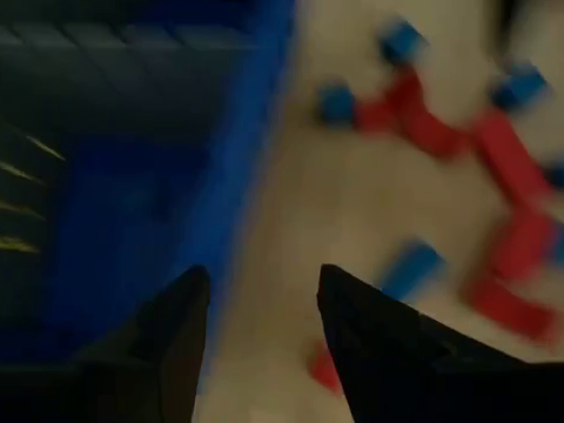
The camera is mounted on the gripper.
If the long red block at (523, 247) is towed to the right on screen, is it being pulled toward the blue block at (418, 264)?
no
Suppose the blue block at (418, 264) gets packed so it sits right over the long red block at (523, 247). In the photo, does the blue block at (418, 264) move right or left?
right
